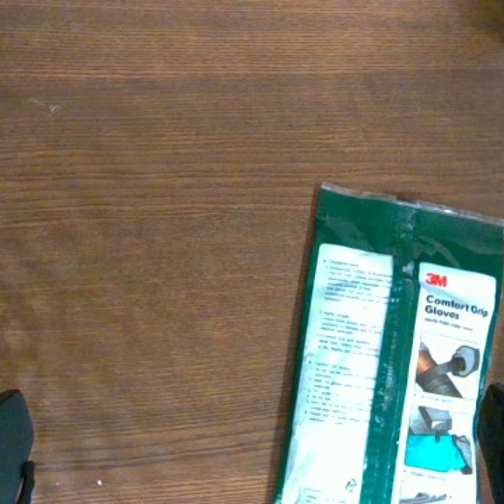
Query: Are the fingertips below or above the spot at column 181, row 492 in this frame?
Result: above
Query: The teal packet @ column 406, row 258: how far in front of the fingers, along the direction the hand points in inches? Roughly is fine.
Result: 8
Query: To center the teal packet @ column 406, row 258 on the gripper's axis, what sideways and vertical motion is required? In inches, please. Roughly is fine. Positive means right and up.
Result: 4, -3
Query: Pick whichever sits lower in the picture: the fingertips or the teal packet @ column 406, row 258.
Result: the fingertips
